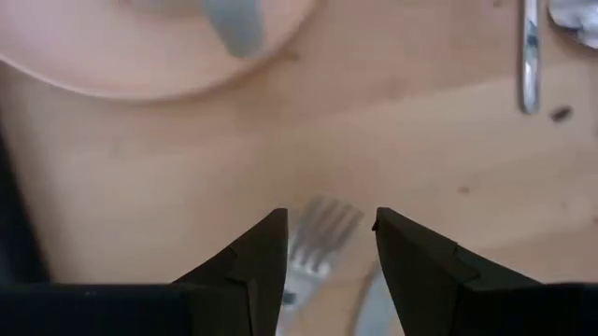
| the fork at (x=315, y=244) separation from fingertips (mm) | 59 |
